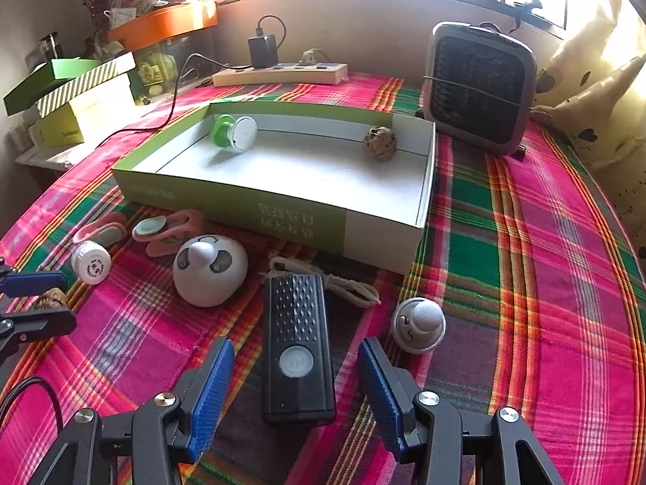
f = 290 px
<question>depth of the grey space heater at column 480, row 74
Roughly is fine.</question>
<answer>Maybe 0.18 metres.</answer>
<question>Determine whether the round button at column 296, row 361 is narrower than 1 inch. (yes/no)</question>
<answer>yes</answer>
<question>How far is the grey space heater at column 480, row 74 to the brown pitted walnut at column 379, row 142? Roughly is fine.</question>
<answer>Estimated: 0.14 metres.</answer>
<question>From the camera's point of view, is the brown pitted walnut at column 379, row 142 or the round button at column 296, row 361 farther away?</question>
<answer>The brown pitted walnut, I'd say.</answer>
